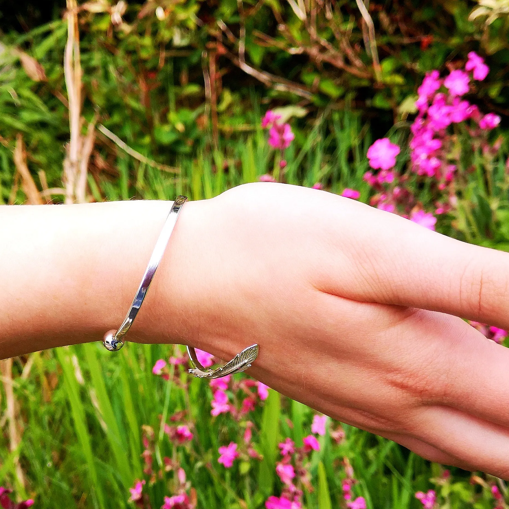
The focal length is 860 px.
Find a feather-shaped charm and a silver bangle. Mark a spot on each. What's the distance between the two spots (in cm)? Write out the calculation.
Feather-shaped charm: at (226, 368), depth ≈ 36.9 cm
Silver bangle: at (140, 295), depth ≈ 35.7 cm
Difference across the image ≈ 4.7 cm
Depth difference = 36.9 - 35.7 = 1.2 cm
Total distance = √(difference across the image² + depth difference²) = √(4.7² + 1.2²) = 4.9 cm
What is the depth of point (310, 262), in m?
0.35
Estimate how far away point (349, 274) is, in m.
0.34
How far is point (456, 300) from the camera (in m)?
0.32
